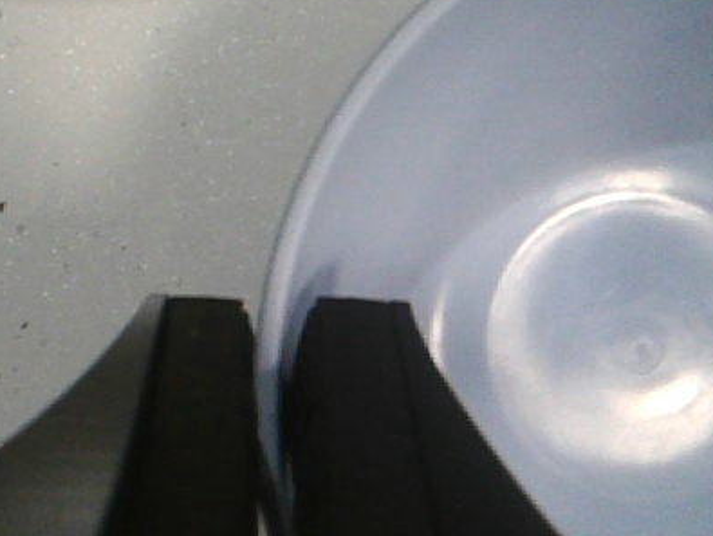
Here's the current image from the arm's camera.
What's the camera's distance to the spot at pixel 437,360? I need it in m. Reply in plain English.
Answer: Looking through the camera, the spot at pixel 437,360 is about 0.162 metres away.
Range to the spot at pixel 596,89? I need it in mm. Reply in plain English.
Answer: Looking through the camera, the spot at pixel 596,89 is about 144 millimetres away.
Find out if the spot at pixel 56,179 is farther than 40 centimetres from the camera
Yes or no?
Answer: no
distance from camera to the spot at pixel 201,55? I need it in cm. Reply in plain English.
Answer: From the lens, the spot at pixel 201,55 is about 16.4 centimetres away.
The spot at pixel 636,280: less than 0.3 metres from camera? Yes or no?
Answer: yes
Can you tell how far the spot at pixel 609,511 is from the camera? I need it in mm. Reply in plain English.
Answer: Along the camera's viewing axis, the spot at pixel 609,511 is 167 millimetres out.
